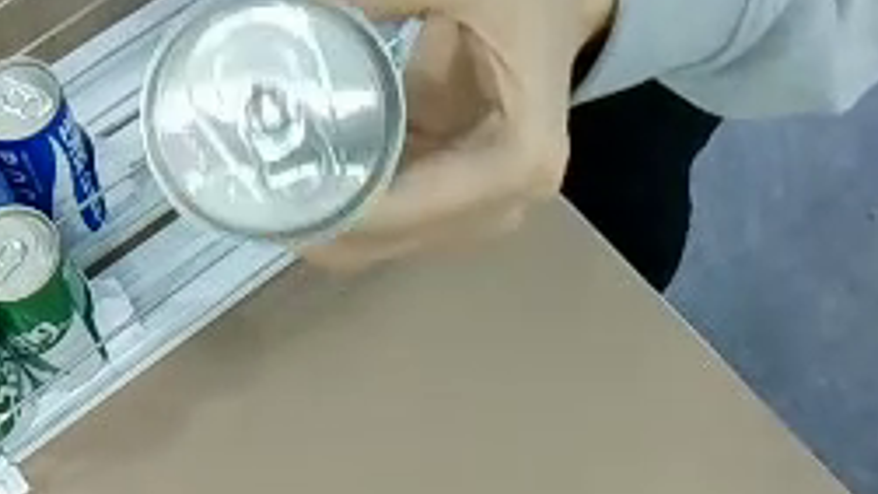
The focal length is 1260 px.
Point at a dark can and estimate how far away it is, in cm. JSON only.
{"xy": [43, 152], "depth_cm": 64.0}
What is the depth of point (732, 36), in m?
0.45
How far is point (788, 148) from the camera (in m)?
1.85
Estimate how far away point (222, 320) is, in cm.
73.4
